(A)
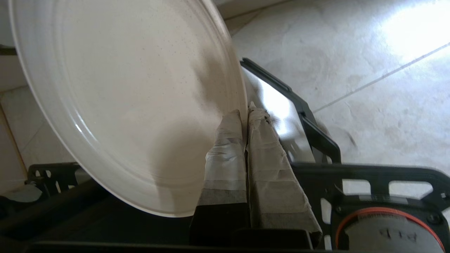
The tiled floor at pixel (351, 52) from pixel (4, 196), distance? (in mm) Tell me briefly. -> About 862 mm apart.
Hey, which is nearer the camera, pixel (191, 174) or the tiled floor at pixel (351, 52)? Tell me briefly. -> That's pixel (191, 174).
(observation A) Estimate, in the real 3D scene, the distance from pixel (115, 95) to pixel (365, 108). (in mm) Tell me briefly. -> I'd say 613 mm.
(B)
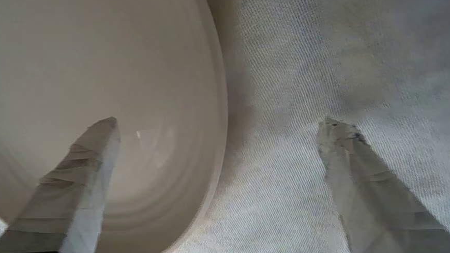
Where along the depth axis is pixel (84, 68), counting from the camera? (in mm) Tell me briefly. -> Estimated at 153 mm.
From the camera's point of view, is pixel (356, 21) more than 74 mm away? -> yep
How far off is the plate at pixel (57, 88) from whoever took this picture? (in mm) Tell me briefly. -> The depth is 165 mm.
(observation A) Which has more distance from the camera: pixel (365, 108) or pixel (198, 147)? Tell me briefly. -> Pixel (365, 108) is deeper.
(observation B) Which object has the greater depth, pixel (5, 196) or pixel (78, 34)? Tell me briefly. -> The more distant is pixel (5, 196).
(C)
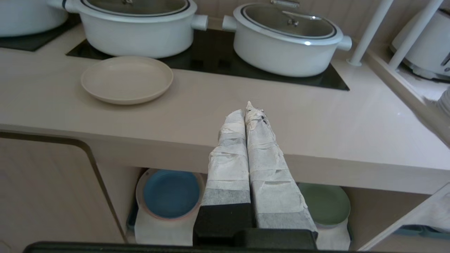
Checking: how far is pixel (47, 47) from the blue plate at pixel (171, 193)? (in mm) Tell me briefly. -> Estimated: 560 mm.
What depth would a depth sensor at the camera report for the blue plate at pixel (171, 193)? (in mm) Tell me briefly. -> About 779 mm.
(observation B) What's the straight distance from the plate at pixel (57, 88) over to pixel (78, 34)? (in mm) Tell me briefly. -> Somewhere around 36 mm.
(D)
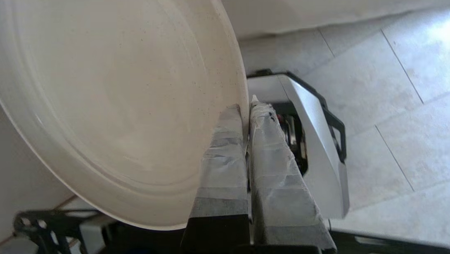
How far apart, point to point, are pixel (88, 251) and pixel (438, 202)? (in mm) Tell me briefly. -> I'd say 1301 mm.
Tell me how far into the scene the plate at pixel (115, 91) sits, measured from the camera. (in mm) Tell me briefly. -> Roughly 208 mm from the viewpoint.
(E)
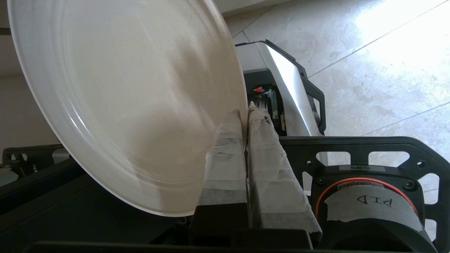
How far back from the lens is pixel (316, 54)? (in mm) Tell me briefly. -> Maybe 958 mm.
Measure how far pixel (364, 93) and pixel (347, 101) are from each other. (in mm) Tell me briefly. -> Close to 71 mm.
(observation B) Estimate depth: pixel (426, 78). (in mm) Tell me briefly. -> The camera is 97 mm from pixel (426, 78).
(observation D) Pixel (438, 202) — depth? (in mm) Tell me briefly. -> About 1095 mm from the camera.
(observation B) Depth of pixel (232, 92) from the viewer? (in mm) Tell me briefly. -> Depth: 122 mm.
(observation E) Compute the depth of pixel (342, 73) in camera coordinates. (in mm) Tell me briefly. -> The camera is 947 mm from pixel (342, 73).
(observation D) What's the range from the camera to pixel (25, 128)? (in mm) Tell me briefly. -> I'd say 203 mm.
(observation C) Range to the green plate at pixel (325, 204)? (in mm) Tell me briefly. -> Close to 811 mm.
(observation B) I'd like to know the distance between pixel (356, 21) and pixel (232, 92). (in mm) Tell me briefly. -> Somewhere around 45 mm.
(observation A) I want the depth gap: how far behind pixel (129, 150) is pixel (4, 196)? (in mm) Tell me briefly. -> By about 250 mm.
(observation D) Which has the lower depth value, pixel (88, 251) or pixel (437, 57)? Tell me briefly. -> Closer: pixel (88, 251)
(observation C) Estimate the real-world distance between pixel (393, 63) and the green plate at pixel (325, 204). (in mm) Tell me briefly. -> ~553 mm
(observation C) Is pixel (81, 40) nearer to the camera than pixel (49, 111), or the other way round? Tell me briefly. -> Pixel (49, 111) is closest.
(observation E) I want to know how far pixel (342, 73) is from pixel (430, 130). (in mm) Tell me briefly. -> The distance is about 404 mm.
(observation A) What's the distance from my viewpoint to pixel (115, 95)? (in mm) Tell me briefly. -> Maybe 204 mm.
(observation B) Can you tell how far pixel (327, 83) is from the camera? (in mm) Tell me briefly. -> Its depth is about 107 mm.
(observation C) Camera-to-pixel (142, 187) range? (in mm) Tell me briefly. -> It's 755 mm away.
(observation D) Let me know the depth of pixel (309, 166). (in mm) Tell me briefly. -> It's 1006 mm away.
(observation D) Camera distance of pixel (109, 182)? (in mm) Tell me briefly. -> The camera is 216 mm from pixel (109, 182).
